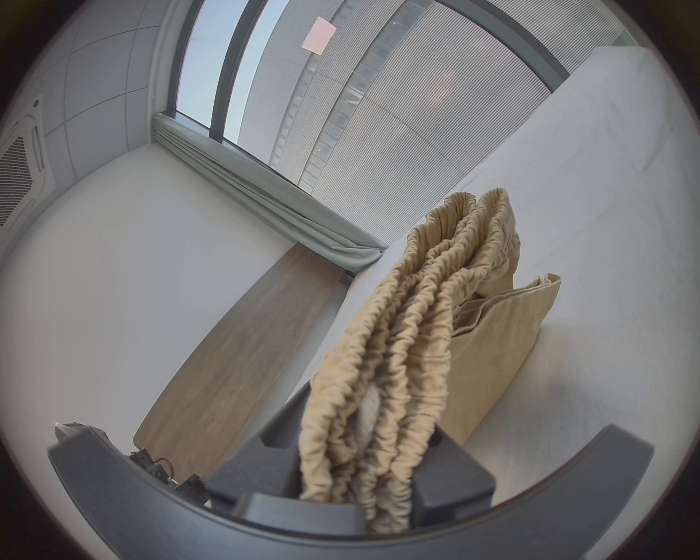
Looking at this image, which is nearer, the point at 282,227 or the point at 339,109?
the point at 339,109

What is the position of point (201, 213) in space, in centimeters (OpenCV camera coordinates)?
(-101.0, -46.0, 104.5)

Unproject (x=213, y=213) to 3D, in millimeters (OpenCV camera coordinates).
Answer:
(-937, -467, 1097)

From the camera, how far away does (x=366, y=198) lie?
1.032 m

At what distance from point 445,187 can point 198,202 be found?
1.584 metres

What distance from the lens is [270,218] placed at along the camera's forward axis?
3.752 feet

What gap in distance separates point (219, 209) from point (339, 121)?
0.987 meters

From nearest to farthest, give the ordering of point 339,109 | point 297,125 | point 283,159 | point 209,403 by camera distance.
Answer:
point 209,403, point 339,109, point 297,125, point 283,159

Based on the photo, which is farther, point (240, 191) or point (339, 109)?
point (240, 191)

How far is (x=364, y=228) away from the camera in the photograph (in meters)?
1.145

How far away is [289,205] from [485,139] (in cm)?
110.8

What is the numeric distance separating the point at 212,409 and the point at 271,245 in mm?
990

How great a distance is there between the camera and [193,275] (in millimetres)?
863

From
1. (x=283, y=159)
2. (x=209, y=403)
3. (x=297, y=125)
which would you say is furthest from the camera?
(x=283, y=159)

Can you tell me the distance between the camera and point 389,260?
2.849 feet

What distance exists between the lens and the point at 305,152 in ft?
3.229

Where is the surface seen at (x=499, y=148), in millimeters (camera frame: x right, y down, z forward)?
(584, -516, 515)

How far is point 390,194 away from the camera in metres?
0.968

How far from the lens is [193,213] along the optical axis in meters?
1.019

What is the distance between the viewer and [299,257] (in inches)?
47.15

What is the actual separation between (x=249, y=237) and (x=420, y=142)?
3.774ft

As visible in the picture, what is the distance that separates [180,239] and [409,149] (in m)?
1.391
